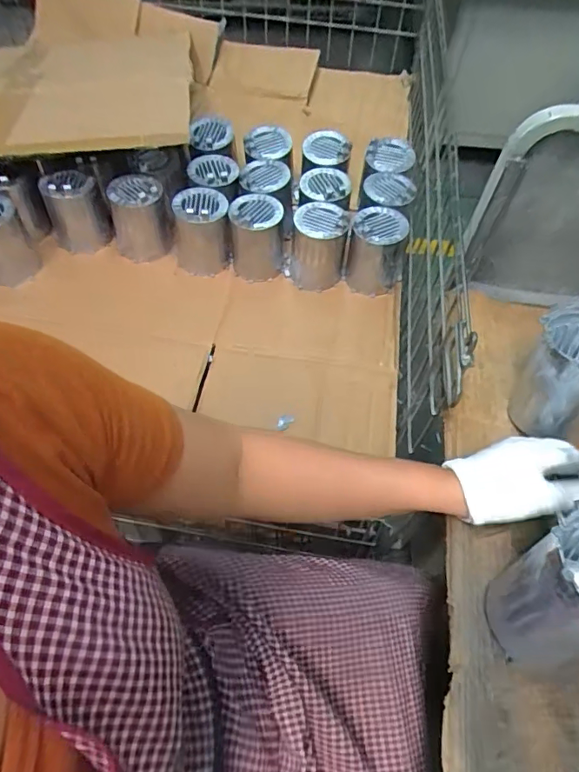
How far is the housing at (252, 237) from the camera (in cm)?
83.7
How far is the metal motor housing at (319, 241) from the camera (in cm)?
82.7
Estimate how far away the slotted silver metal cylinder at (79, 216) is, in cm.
84.9
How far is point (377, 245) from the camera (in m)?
0.781
